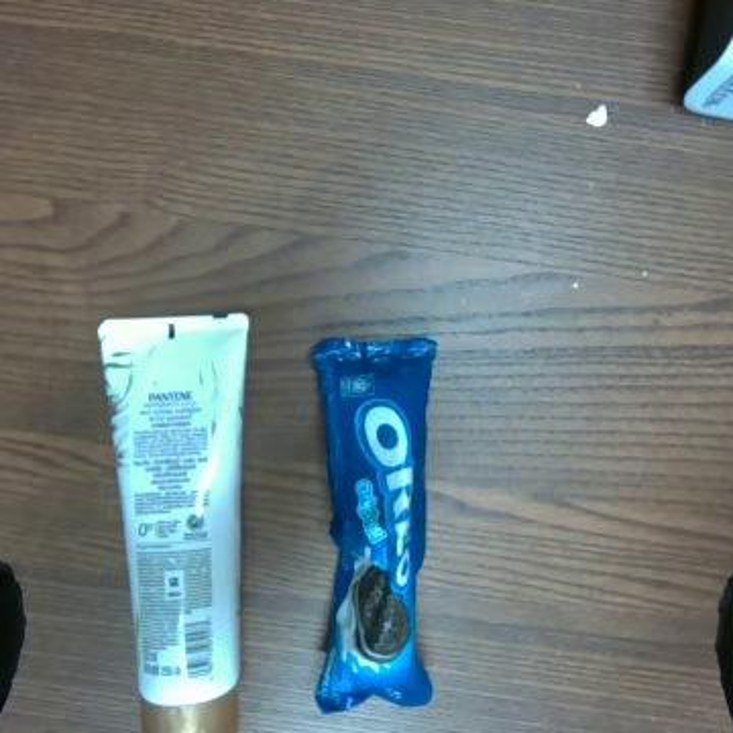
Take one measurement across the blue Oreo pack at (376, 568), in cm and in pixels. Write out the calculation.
True size ≈ 17.5 cm
Edges: (375, 343), (377, 693)
Size in the image = sqrt((377 - 375)^2 + (693 - 343)^2) = 350 px
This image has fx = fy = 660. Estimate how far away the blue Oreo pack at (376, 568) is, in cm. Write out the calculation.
Distance from the camera = focal length * true size / size in the image = 660 * 17.5 / 350 = 33.0 cm
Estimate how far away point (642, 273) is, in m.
0.35
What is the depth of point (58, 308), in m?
0.35
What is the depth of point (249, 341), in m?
0.35
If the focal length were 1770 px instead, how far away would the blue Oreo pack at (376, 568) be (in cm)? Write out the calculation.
Distance from the camera = focal length * true size / size in the image = 1770 * 17.5 / 350 = 88.5 cm
